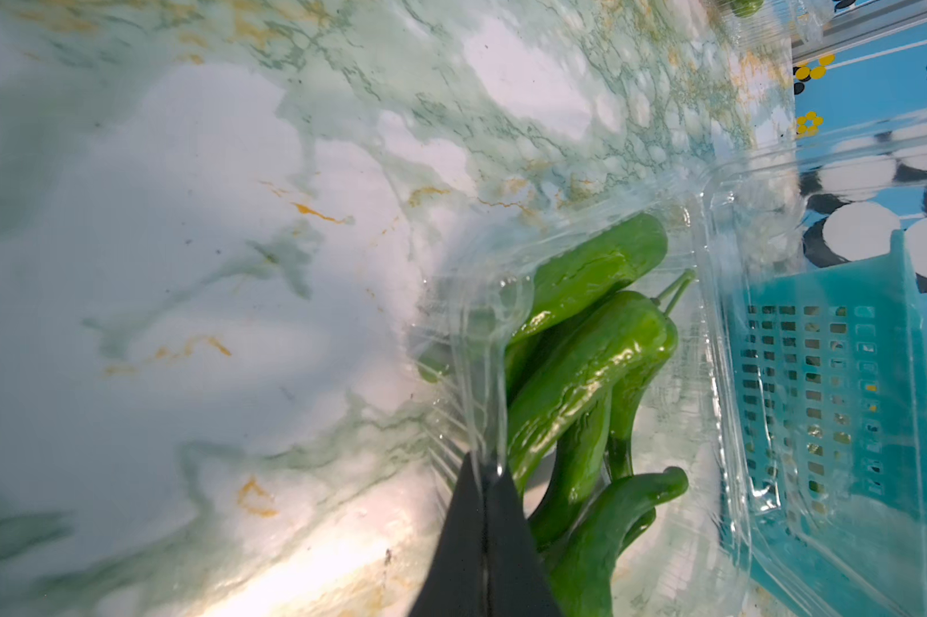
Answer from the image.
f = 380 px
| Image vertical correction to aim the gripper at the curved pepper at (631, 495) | down |
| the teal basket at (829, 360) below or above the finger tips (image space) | above |
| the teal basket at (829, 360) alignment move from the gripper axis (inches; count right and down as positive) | 8.9, 3.2 |
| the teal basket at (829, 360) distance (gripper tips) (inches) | 10.8 |
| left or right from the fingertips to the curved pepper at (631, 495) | right |
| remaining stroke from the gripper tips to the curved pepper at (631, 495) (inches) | 1.0 |
